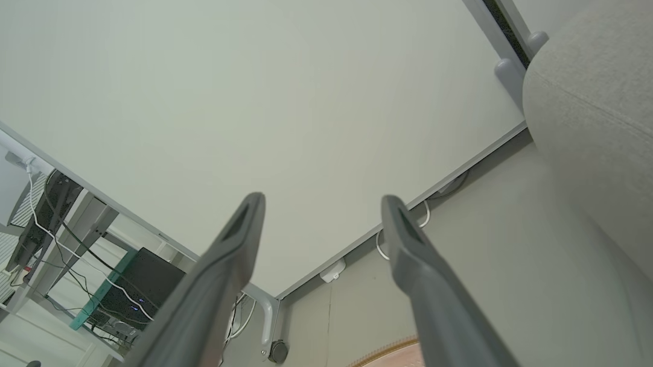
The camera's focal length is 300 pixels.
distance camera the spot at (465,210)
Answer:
approximately 30.0 inches
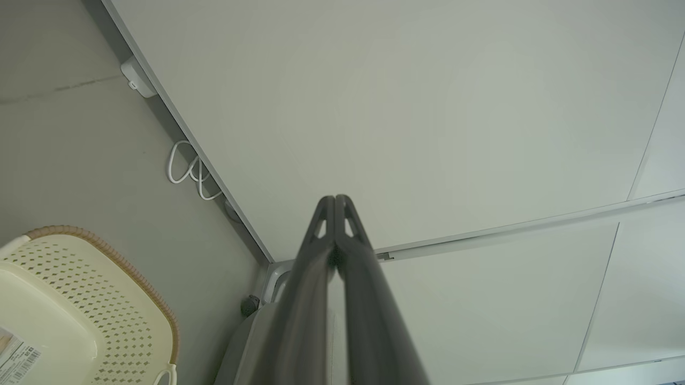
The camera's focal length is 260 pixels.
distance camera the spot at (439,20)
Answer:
approximately 21.1 inches
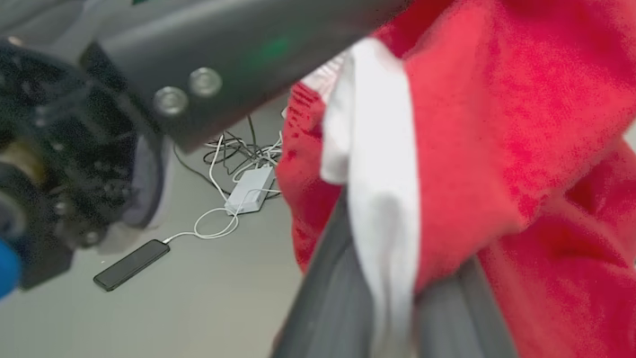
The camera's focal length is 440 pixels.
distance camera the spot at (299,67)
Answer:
approximately 3.3 inches
